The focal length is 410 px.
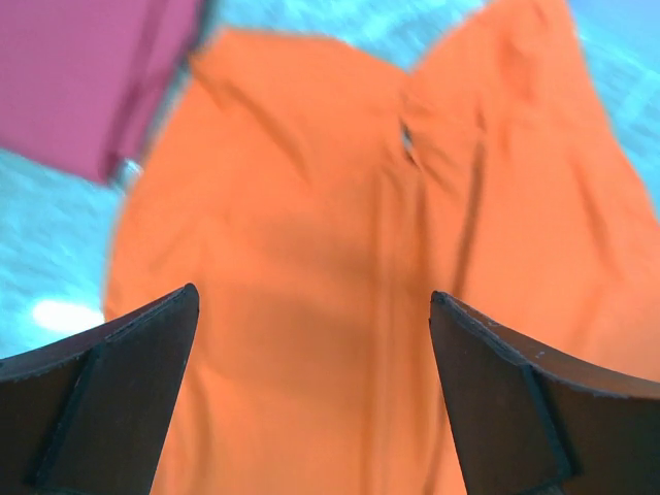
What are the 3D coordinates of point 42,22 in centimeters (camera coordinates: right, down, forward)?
(-15.9, -12.7, 22.3)

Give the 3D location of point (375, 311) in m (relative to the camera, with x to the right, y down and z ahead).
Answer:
(0.038, 0.050, 0.326)

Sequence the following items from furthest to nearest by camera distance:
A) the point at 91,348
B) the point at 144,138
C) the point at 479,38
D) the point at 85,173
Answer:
the point at 479,38
the point at 144,138
the point at 85,173
the point at 91,348

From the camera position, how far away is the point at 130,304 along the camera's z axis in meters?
0.282

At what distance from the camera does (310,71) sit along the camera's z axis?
0.299 m

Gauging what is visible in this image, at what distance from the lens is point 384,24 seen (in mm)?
307

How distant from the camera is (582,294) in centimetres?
36.4

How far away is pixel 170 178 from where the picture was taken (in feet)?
0.934

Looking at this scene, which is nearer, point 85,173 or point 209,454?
point 85,173

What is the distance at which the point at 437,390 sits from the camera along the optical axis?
0.335 meters

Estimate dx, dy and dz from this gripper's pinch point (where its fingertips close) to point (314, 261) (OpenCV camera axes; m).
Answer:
(-0.005, -0.009, 0.164)

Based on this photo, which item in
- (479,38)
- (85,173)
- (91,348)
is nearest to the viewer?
(91,348)

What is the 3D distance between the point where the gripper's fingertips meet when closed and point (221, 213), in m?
0.169

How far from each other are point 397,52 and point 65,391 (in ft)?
1.032

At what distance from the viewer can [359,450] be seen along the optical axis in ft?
1.084

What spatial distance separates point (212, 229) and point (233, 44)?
0.133 meters

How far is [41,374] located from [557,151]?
386mm

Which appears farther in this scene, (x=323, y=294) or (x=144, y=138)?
(x=323, y=294)

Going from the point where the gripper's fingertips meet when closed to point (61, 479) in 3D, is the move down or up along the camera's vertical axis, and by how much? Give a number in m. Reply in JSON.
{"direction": "down", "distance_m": 0.026}

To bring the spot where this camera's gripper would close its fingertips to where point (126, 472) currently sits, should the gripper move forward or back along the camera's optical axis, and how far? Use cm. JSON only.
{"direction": "back", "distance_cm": 5.0}

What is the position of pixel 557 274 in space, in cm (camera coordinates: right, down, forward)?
(20.4, 2.2, 35.7)

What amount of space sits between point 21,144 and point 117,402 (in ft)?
0.699

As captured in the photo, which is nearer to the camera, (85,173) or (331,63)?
(85,173)

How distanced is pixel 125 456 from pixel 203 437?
22.6 centimetres

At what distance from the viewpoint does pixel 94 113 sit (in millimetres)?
236

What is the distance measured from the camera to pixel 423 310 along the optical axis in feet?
1.089

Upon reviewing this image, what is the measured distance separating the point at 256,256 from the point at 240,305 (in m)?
0.039
